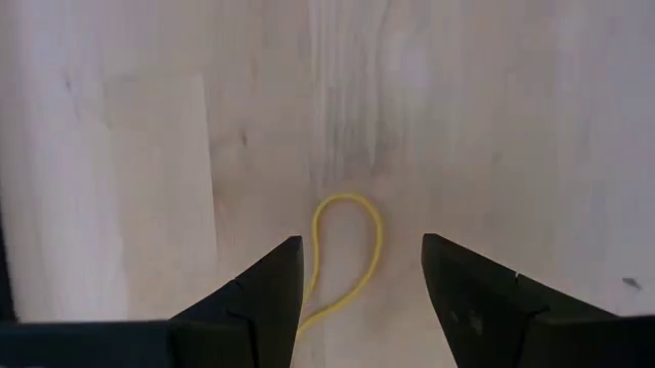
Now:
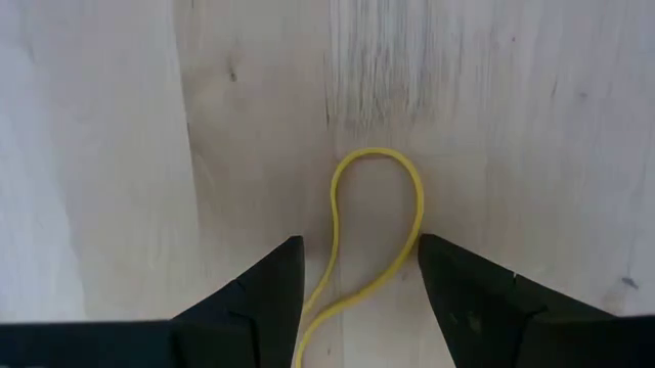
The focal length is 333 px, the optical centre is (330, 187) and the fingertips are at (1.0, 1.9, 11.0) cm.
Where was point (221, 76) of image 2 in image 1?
[236, 142]
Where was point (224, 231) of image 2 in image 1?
[236, 254]
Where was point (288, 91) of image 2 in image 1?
[283, 154]
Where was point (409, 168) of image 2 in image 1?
[370, 208]
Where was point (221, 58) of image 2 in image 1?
[236, 131]
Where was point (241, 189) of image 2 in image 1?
[249, 223]
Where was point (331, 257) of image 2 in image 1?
[312, 275]
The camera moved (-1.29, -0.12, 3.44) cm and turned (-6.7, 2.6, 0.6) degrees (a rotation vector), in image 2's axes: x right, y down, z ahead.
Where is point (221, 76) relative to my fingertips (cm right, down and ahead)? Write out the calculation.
In image 1: (236, 142)
Lens distortion: small
Corrected for the turn = (236, 142) rotated by (6.7, -2.6, -0.6) degrees = (216, 102)
Disparity in y = 102 − 76 = 26 px
Pixels from centre = 102 − 187 = -85 px
Depth = (focal length × move down − pixels from centre × move ahead) / disparity = (333 × (-0.12) − (-85) × 3.44) / 26 = (-39.96 − (-292.4)) / 26 = 252.44 / 26 = 9.7 cm
Right of the camera = (x − centre x) × depth / focal length = (221 − 330) × 9.7 / 333 = -3.2 cm
Down from the camera = (y − centre y) × depth / focal length = (76 − 187) × 9.7 / 333 = -3.2 cm
Offset = (right, down, depth) − fingertips = (-3.2, -3.2, 9.7) − (1.0, 1.9, 11.0) = (-4.2, -5.1, -1.3) cm
Between the fingers? no
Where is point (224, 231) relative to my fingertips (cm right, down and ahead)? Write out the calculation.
In image 1: (236, 254)
Lens distortion: small
Corrected for the turn = (236, 254) rotated by (6.7, -2.6, -0.6) degrees = (222, 216)
Disparity in y = 216 − 231 = -15 px
Pixels from centre = 216 − 187 = 29 px
Depth = (focal length × move down − pixels from centre × move ahead) / disparity = (333 × (-0.12) − 29 × 3.44) / (-15) = (-39.96 − 99.76) / (-15) = -139.72 / (-15) = 9.3 cm
Right of the camera = (x − centre x) × depth / focal length = (224 − 330) × 9.3 / 333 = -3.0 cm
Down from the camera = (y − centre y) × depth / focal length = (231 − 187) × 9.3 / 333 = 1.2 cm
Offset = (right, down, depth) − fingertips = (-3.0, 1.2, 9.3) − (1.0, 1.9, 11.0) = (-4.0, -0.7, -1.7) cm
Between the fingers? maybe
